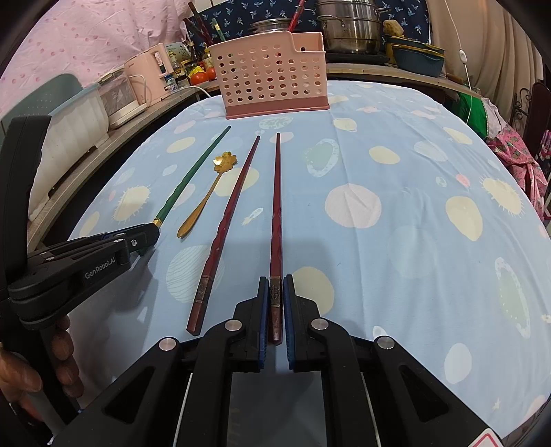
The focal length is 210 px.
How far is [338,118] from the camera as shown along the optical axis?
271mm

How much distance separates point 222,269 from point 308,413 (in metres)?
0.106

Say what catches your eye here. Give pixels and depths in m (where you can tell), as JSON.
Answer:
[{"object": "pink appliance", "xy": [147, 75], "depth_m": 0.534}, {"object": "counter", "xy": [413, 240], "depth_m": 0.129}, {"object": "steel steamer pot", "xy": [347, 28]}, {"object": "dark red chopstick", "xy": [277, 213], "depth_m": 0.167}]

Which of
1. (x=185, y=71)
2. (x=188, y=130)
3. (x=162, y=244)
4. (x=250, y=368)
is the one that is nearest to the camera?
(x=250, y=368)

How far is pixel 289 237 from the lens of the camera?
0.151 meters

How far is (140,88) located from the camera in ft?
1.809

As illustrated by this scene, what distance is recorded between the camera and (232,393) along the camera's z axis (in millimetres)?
88

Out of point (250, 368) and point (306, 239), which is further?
point (306, 239)

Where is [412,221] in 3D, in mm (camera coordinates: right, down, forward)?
(103, -7, 139)

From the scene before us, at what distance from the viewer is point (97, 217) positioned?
22.9cm

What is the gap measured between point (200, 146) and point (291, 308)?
27.9 cm

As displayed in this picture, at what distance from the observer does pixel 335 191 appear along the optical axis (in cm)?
17.4

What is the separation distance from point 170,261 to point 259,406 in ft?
0.406

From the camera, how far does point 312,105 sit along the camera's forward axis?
0.312 m

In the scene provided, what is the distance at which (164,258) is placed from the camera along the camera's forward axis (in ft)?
0.519

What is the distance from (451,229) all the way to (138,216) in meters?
0.303

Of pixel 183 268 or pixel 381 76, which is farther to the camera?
pixel 381 76

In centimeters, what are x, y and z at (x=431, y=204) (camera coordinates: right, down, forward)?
(13.1, -2.3, 14.6)
